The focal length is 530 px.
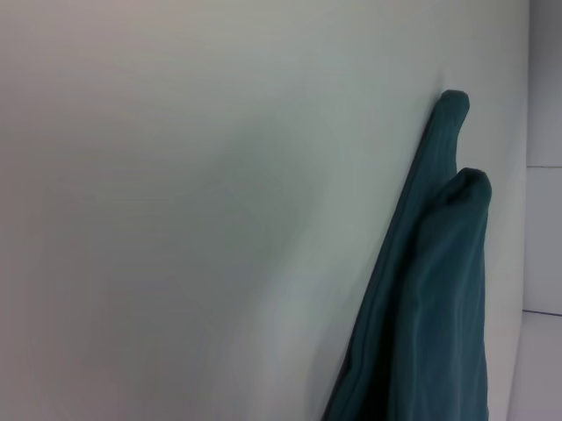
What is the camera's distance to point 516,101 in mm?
743

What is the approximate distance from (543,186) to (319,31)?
3.143 ft

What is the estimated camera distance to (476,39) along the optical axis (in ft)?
1.39

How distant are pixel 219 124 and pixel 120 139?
0.03 m

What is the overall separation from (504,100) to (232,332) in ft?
1.90

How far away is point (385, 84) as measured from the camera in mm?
227

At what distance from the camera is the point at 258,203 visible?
13.9 cm

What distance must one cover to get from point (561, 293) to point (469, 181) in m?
0.96

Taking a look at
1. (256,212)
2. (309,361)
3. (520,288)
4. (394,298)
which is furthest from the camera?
(520,288)

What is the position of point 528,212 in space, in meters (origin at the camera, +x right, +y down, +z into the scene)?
(0.487, -0.003, 1.040)

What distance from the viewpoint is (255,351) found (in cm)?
14.3

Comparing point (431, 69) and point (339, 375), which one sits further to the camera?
point (431, 69)

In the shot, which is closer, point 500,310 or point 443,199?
point 443,199

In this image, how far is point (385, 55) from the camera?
0.22 m

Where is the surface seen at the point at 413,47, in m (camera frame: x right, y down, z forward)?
(0.067, -0.081, 0.263)

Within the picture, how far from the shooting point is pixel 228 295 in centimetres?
13.0

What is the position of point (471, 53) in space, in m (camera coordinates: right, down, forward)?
(0.150, -0.123, 0.412)

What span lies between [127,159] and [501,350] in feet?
2.66

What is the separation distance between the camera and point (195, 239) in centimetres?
11.8

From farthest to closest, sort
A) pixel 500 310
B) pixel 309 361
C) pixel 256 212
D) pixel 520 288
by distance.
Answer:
pixel 520 288 > pixel 500 310 > pixel 309 361 > pixel 256 212

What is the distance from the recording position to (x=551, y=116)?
918 mm

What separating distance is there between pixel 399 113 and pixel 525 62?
26.30 inches

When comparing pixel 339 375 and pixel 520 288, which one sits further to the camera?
pixel 520 288
